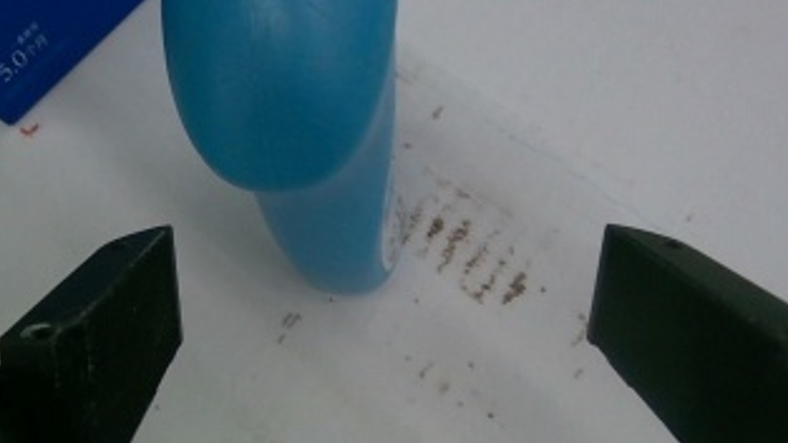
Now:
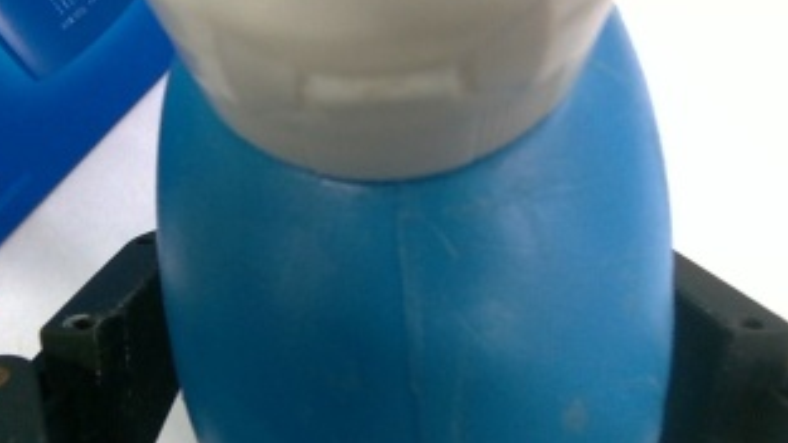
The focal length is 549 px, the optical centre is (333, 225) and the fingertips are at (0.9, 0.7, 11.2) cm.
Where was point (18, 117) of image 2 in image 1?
out of view
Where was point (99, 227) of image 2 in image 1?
[124, 83]
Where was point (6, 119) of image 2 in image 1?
out of view
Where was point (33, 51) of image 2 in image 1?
out of view
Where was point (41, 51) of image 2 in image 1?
out of view
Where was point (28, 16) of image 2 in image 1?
out of view
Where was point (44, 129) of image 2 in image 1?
out of view
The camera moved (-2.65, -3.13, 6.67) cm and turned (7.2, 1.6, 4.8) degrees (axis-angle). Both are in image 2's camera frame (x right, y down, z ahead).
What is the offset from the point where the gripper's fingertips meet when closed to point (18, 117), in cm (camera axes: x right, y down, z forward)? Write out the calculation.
In image 1: out of view, so can't triangulate
Depth ~ 21.9 cm
Right of the camera ~ -12.7 cm
Down from the camera ~ -4.4 cm
Offset = (right, down, depth) - fingertips = (-12.7, -4.4, 21.9) - (0.9, 0.7, 11.2) = (-13.6, -5.1, 10.7) cm
Between the fingers? no
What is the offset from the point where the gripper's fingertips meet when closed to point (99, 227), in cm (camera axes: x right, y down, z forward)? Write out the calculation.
In image 1: (124, 83)
Lens distortion: small
With the camera's turn undone = (124, 83) rotated by (-7.2, -1.6, -4.8) degrees = (103, 172)
Shift in y = 172 - 227 = -55 px
Pixels from centre = 172 - 225 = -53 px
Depth = (focal length * move down - pixels from centre * move ahead) / shift = (549 * (-3.13) - (-53) * 6.67) / (-55) = (-1718.37 - (-353.51)) / (-55) = -1364.86 / (-55) = 24.8 cm
Right of the camera = (x - centre x) * depth / focal length = (99 - 333) * 24.8 / 549 = -10.6 cm
Down from the camera = (y - centre y) * depth / focal length = (227 - 225) * 24.8 / 549 = 0.1 cm
Offset = (right, down, depth) - fingertips = (-10.6, 0.1, 24.8) - (0.9, 0.7, 11.2) = (-11.5, -0.6, 13.6) cm
Between the fingers? no
